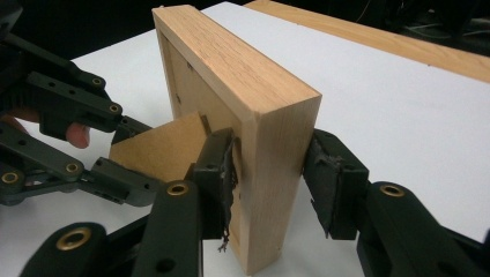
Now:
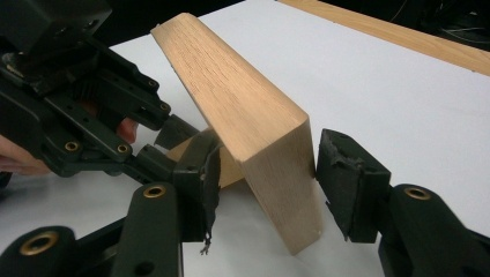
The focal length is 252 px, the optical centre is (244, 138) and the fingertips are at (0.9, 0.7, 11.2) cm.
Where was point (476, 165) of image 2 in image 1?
[440, 158]
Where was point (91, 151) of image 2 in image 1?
[36, 175]
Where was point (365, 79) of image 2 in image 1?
[330, 78]
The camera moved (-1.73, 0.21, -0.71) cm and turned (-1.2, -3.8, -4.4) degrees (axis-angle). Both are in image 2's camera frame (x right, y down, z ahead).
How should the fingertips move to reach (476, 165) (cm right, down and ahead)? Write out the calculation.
Same point in image 1: (440, 158)
Lens distortion: small, but the parallax is too slight for a reliable depth
Estimated depth: about 19.7 cm
Right of the camera: about 18.3 cm
Down from the camera: about 2.2 cm
Offset = (right, down, depth) - fingertips = (18.3, 2.2, 19.7) - (0.9, 0.7, 11.2) = (17.4, 1.5, 8.5) cm
Would the fingertips close on that exact spot? no
